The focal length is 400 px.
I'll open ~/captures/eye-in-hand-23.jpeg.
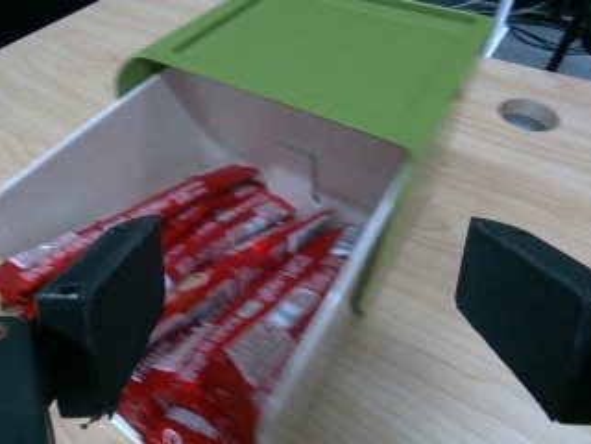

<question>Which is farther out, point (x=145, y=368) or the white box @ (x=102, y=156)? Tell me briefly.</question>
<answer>It would be the white box @ (x=102, y=156).</answer>
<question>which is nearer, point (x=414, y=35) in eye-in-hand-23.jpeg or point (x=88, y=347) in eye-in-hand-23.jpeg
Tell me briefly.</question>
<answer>Point (x=88, y=347) in eye-in-hand-23.jpeg is closer to the camera.</answer>
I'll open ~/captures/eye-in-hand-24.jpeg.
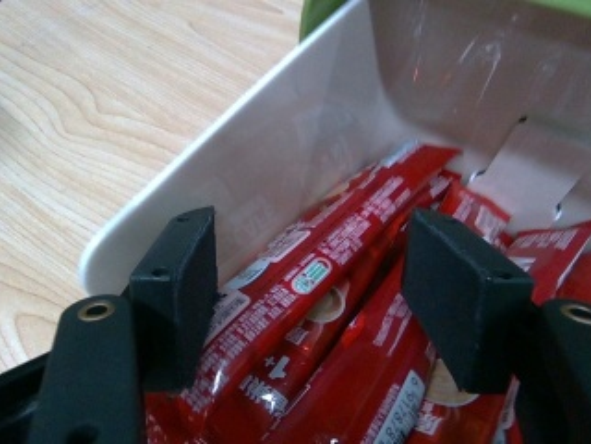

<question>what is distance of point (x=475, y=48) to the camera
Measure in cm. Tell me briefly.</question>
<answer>It's roughly 12.6 centimetres from the lens.</answer>
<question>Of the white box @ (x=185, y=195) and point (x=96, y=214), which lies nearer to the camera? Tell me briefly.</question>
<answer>That would be the white box @ (x=185, y=195).</answer>
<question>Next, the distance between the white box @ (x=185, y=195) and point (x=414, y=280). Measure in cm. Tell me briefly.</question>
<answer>Roughly 5.5 centimetres.</answer>
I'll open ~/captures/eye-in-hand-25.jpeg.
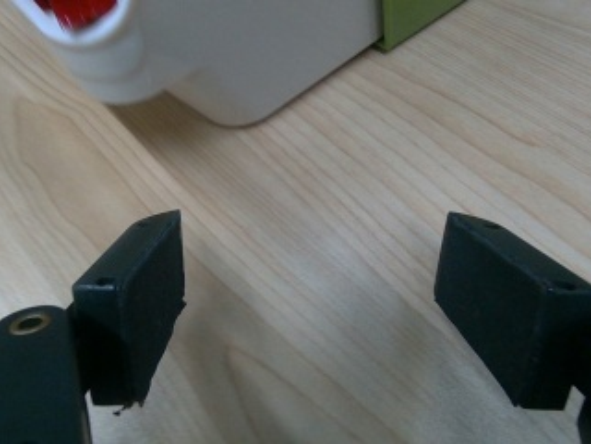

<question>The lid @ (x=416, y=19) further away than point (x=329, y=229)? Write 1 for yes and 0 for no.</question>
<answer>1</answer>
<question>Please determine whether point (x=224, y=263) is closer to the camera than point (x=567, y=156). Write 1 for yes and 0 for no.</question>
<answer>1</answer>
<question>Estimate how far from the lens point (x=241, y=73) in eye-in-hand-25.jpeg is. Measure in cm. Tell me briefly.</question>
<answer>The camera is 12.1 centimetres from point (x=241, y=73) in eye-in-hand-25.jpeg.</answer>
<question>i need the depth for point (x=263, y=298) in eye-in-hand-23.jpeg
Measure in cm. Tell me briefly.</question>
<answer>The depth is 17.1 centimetres.</answer>
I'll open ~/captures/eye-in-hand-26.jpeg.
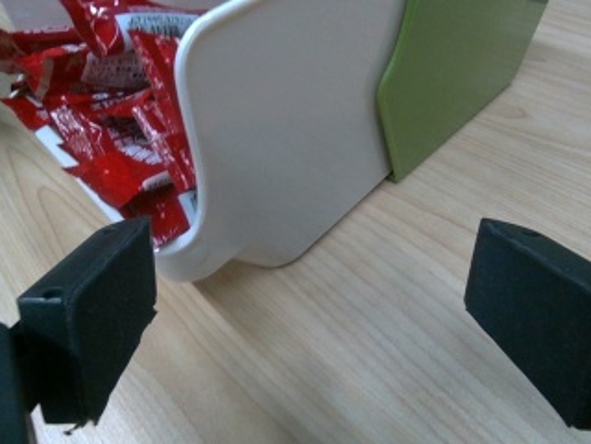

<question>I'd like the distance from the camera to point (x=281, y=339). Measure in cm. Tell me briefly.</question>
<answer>That's 15.3 centimetres.</answer>
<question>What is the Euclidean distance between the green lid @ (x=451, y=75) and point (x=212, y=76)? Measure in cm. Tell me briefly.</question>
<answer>About 12.6 centimetres.</answer>
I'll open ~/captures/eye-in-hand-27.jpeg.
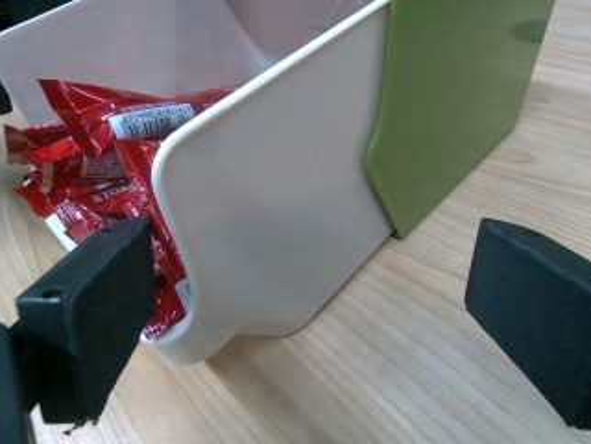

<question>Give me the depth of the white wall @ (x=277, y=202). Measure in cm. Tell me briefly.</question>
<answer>I'd say 12.0 centimetres.</answer>
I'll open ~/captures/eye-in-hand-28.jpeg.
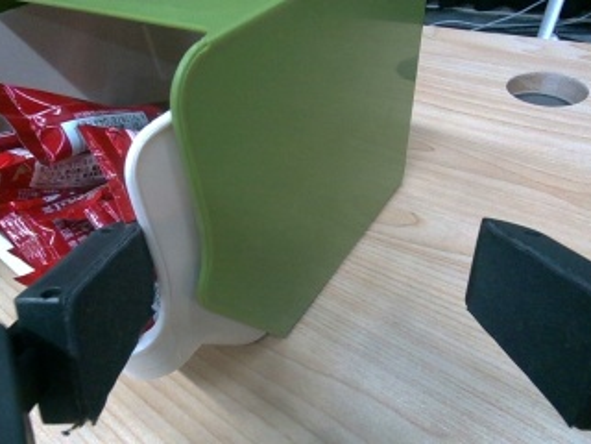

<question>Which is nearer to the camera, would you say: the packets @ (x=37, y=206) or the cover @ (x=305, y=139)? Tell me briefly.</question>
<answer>The cover sits closer.</answer>
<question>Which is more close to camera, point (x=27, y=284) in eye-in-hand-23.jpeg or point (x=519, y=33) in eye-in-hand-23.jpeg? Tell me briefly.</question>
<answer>That's point (x=27, y=284) in eye-in-hand-23.jpeg.</answer>
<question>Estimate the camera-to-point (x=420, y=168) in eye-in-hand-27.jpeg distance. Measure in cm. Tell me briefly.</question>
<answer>Point (x=420, y=168) in eye-in-hand-27.jpeg sits about 17.4 centimetres away.</answer>
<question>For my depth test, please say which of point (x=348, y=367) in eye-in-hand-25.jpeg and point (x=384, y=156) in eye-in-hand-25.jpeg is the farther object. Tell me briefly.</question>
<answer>The more distant is point (x=384, y=156) in eye-in-hand-25.jpeg.</answer>
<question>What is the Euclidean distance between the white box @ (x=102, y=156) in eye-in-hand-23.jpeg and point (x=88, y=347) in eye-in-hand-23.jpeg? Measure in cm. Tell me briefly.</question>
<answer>It comes to 14.4 centimetres.</answer>
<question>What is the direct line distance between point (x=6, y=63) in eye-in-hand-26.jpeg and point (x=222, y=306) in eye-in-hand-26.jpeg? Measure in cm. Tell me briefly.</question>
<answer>I'd say 13.1 centimetres.</answer>
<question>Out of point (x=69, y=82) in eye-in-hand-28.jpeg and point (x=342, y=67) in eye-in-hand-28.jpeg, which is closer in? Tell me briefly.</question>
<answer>It's point (x=342, y=67) in eye-in-hand-28.jpeg.</answer>
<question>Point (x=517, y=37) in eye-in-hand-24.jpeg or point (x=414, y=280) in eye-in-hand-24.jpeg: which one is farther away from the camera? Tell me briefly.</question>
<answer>It would be point (x=517, y=37) in eye-in-hand-24.jpeg.</answer>
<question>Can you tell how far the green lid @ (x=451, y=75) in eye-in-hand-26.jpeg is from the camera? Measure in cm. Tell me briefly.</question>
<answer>The depth is 17.5 centimetres.</answer>
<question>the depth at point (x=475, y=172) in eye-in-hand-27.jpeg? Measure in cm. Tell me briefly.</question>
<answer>22.9 centimetres, roughly.</answer>
